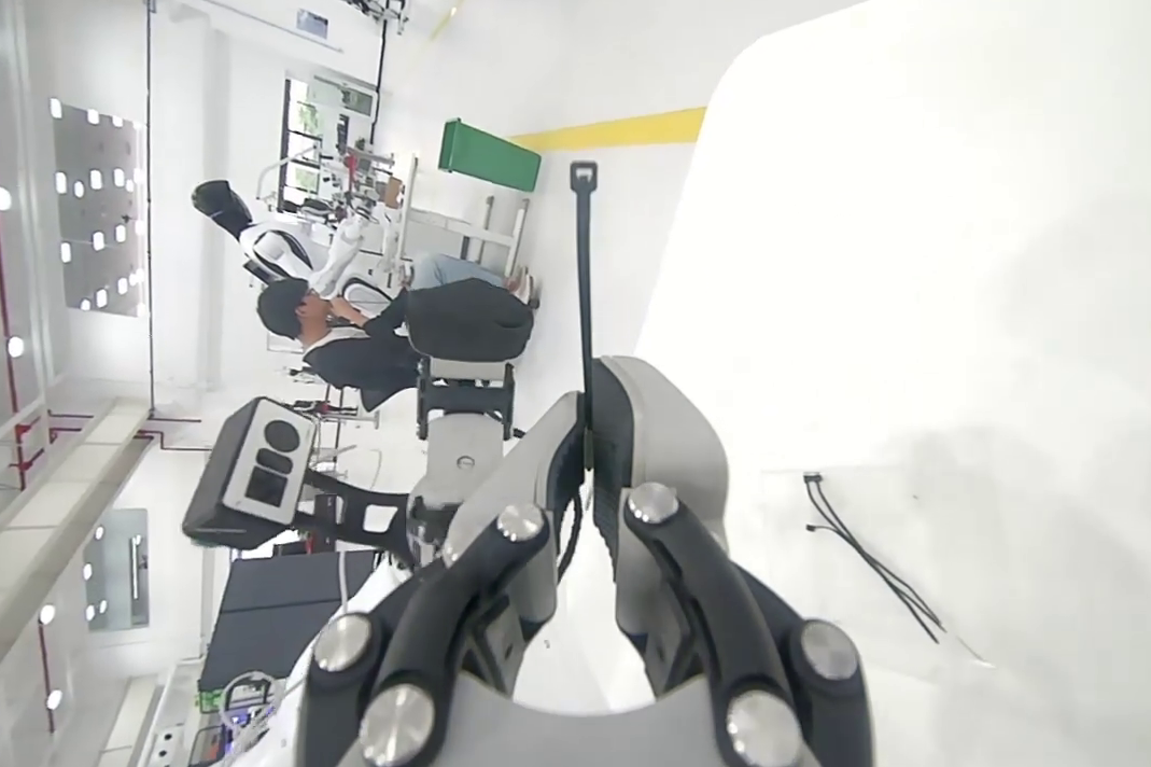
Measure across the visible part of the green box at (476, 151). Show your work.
Actual size ~ 49.8 cm
Edge pixels: (442, 142), (539, 168)
Size in pixels = sqrt((539 - 442)**2 + (168 - 142)**2) = 100 px
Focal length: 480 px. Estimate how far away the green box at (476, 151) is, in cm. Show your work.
Distance from the camera = focal length * actual size / size in pixels = 480 * 49.8 / 100 = 239.0 cm
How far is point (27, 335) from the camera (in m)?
5.01
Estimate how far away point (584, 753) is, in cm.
5.6
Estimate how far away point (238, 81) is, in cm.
557.0
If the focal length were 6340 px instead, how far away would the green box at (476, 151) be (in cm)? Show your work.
Distance from the camera = focal length * actual size / size in pixels = 6340 * 49.8 / 100 = 3157.3 cm
